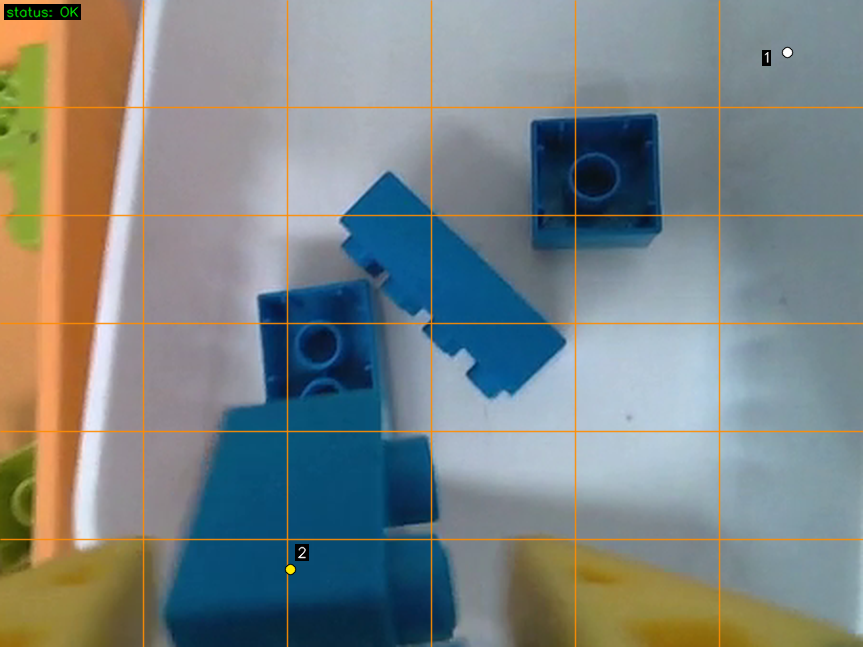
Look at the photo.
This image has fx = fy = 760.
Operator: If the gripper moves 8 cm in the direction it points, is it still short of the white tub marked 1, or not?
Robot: Yes.
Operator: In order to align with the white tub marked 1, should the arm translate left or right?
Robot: Right.
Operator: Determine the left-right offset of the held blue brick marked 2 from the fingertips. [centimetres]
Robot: 0.5 cm to the left.
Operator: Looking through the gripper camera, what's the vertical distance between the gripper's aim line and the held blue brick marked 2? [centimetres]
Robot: 1.1 cm up.
